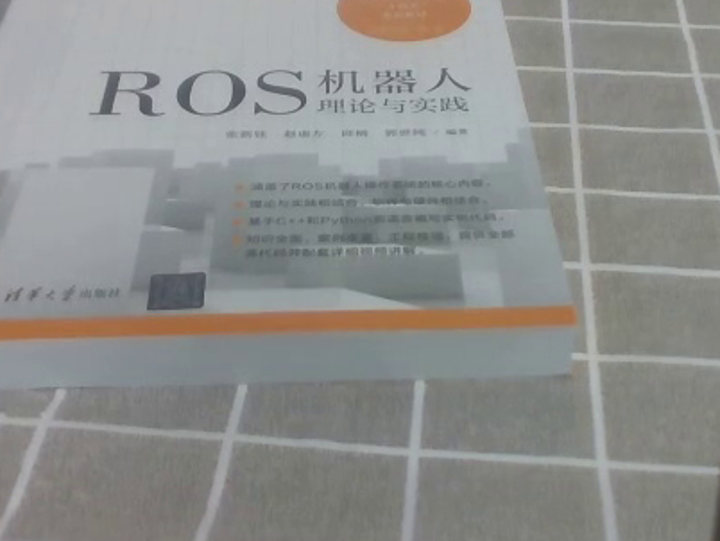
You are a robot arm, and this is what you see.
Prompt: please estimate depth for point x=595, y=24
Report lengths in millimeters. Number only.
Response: 445

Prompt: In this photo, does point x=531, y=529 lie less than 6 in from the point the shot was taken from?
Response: No.

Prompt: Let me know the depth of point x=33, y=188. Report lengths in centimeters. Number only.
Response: 33.4

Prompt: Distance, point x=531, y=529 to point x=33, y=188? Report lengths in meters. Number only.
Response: 0.182

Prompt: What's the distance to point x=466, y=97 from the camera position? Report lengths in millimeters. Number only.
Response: 371

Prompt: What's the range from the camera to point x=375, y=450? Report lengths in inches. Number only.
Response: 10.8

